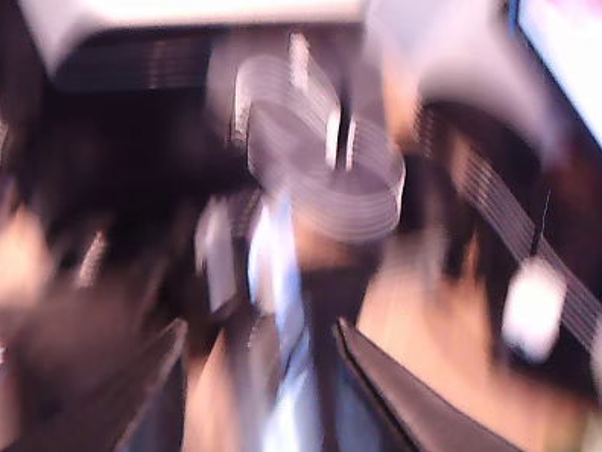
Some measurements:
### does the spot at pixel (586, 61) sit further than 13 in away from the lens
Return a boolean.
true

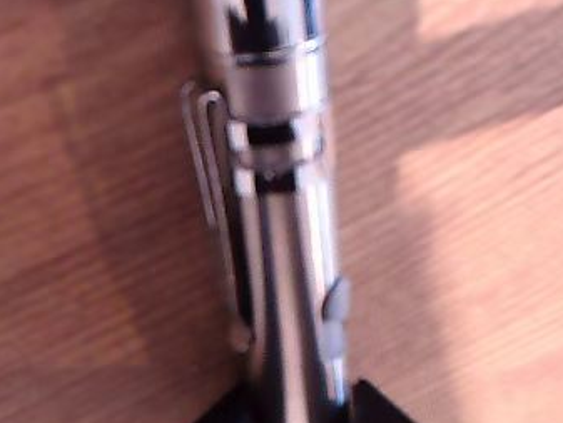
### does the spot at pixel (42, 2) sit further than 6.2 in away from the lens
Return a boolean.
false

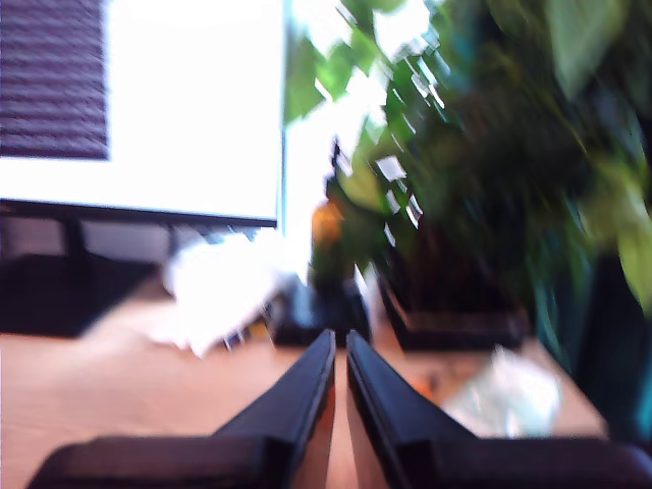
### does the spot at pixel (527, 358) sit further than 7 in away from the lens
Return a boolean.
true

